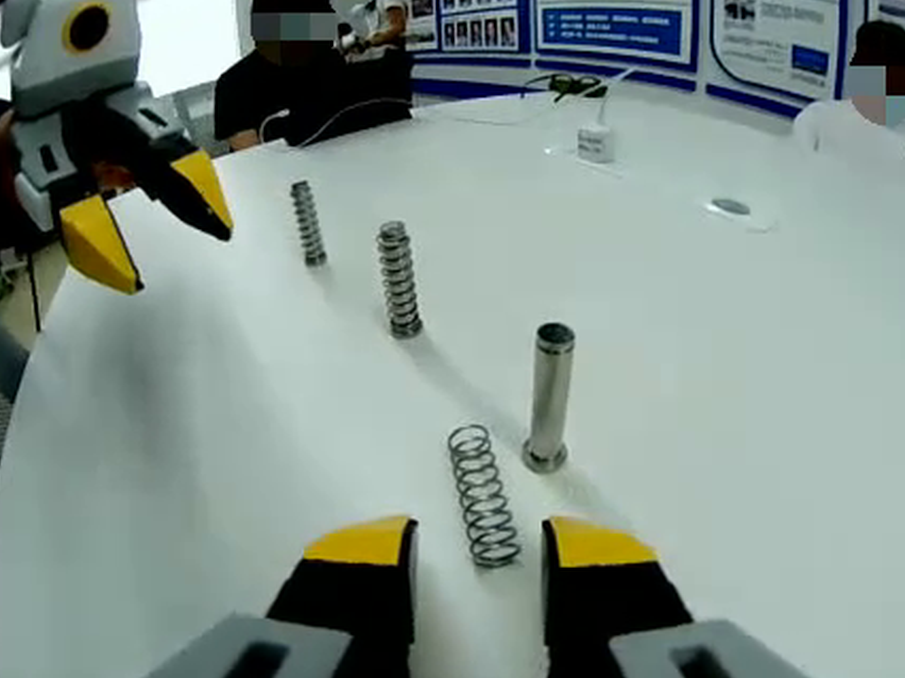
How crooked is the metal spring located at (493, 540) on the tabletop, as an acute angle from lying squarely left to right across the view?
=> ~81°
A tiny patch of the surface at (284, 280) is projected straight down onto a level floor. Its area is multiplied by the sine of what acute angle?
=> ~90°
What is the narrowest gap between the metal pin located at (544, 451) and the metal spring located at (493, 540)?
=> ~1cm
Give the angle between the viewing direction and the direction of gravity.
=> ~53°
